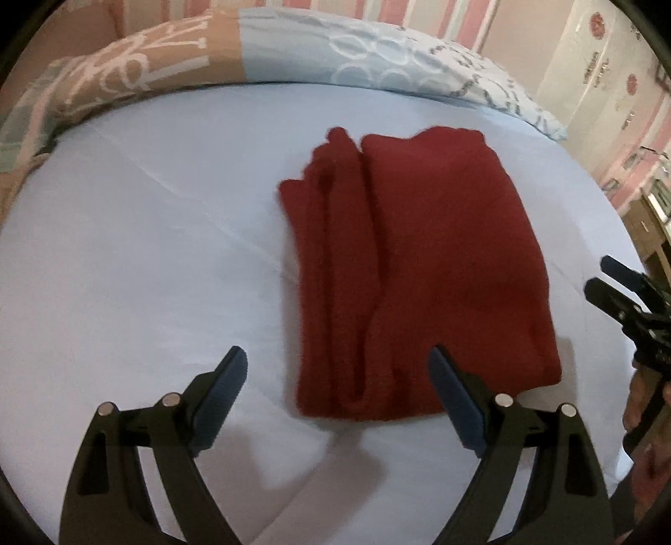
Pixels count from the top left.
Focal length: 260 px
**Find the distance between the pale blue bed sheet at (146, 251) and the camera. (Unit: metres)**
roughly 0.196 metres

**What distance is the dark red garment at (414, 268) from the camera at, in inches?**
roughly 6.5 inches

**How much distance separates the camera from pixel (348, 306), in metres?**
roughly 0.164 metres

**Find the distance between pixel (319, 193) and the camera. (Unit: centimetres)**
roughly 21.6 centimetres

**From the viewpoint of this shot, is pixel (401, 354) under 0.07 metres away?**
no

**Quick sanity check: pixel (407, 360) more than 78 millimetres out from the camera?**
yes

